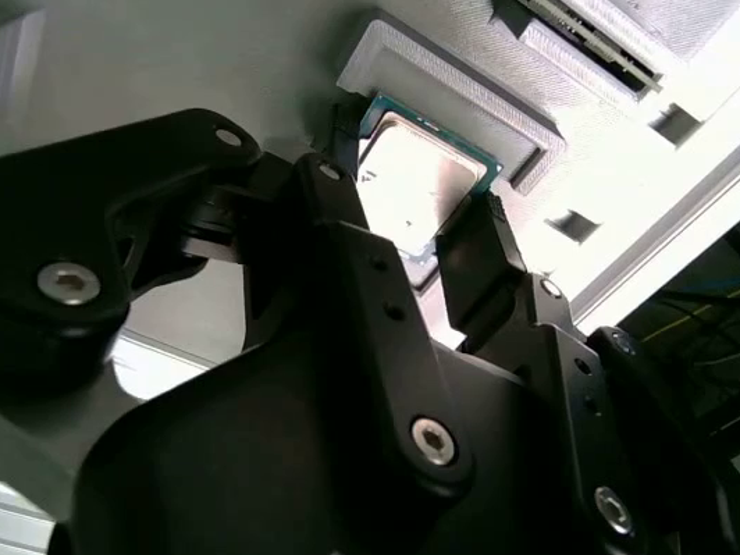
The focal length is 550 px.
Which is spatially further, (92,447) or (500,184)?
(500,184)

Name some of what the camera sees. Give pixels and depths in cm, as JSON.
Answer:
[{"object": "cpu", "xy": [399, 167], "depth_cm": 14.2}]

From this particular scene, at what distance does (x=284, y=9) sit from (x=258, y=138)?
34mm

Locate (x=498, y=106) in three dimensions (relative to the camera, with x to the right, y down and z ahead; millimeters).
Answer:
(32, -42, 136)

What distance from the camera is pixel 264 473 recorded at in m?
0.06

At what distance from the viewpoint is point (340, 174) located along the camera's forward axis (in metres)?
0.12

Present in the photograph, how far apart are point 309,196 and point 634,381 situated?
7.5 centimetres

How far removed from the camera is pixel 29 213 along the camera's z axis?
0.07 meters

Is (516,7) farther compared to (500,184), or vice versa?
(500,184)

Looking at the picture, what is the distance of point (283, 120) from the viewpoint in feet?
0.49

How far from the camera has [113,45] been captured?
0.14m

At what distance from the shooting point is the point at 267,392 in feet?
0.24

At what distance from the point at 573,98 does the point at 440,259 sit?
0.06 m

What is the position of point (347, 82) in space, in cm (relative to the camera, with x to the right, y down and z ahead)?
(-0.5, -4.6, 13.1)

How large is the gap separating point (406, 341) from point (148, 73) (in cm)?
10.5

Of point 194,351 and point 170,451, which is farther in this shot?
point 194,351

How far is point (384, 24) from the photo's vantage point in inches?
4.90

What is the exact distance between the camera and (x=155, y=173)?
9.3cm
